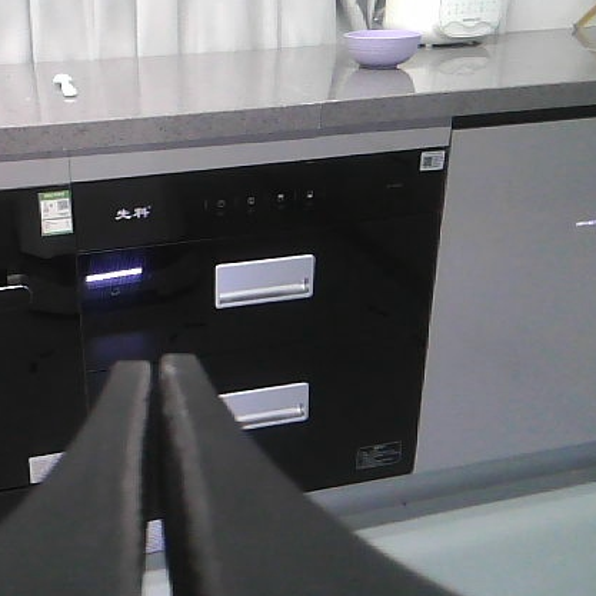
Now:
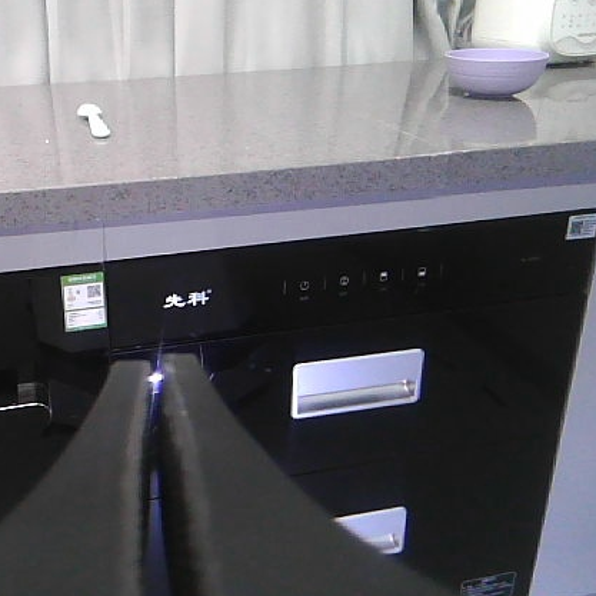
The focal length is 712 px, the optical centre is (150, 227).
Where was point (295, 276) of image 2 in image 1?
[213, 196]
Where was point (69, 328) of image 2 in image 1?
[44, 233]
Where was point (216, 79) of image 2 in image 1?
[172, 59]
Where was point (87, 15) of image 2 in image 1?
[64, 5]
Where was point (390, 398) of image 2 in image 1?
[291, 293]
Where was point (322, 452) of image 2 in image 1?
[240, 336]
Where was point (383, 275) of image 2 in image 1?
[280, 196]
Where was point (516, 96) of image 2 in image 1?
[399, 67]
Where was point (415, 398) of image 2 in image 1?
[309, 293]
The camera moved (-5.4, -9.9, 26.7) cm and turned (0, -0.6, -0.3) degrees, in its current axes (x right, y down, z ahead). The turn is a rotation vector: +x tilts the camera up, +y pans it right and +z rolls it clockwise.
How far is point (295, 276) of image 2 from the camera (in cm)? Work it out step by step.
Match in image 1: (213, 196)
Lens distortion: small
Corrected for the turn = (213, 196) rotated by (0, 0.6, 0.3) degrees = (221, 196)
Disparity in y = 196 − 276 = -80 px
Pixels from centre = 196 − 227 = -31 px
Depth = (focal length × move down − pixels from centre × move ahead) ÷ disparity = (712 × (-9.9) − (-31) × 26.7) ÷ (-80) = (-7048.8 − (-827.7)) ÷ (-80) = -6221.1 ÷ (-80) = 77.8 cm
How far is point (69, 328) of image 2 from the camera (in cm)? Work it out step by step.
Match in image 1: (44, 233)
Lens distortion: small
Corrected for the turn = (44, 233) rotated by (0, 0.6, 0.3) degrees = (52, 232)
Disparity in y = 232 − 328 = -96 px
Pixels from centre = 232 − 227 = 5 px
Depth = (focal length × move down − pixels from centre × move ahead) ÷ disparity = (712 × (-9.9) − 5 × 26.7) ÷ (-96) = (-7048.8 − 133.5) ÷ (-96) = -7182.3 ÷ (-96) = 74.8 cm
